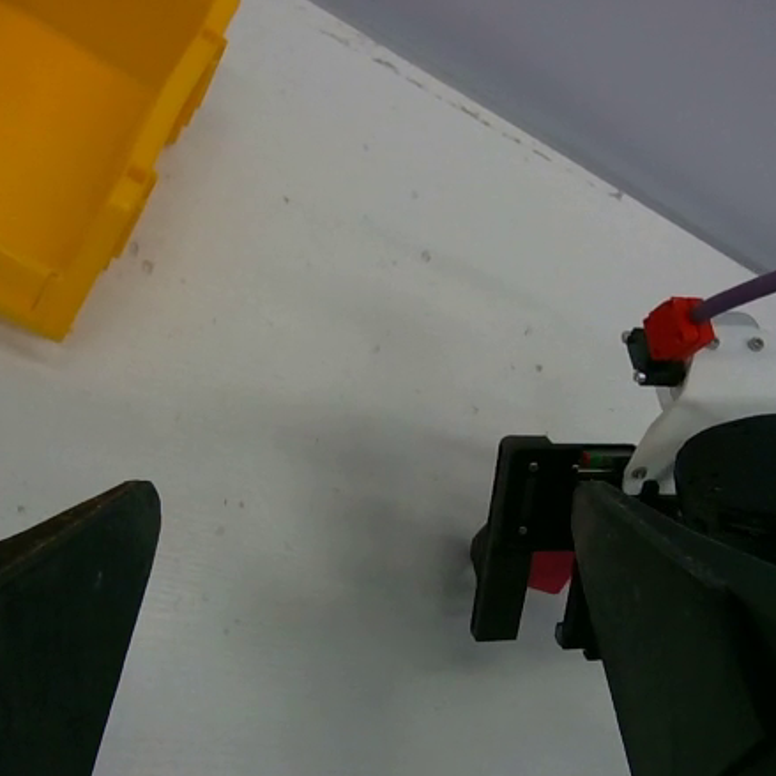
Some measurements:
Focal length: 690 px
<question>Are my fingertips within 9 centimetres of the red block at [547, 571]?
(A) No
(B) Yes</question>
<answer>A</answer>
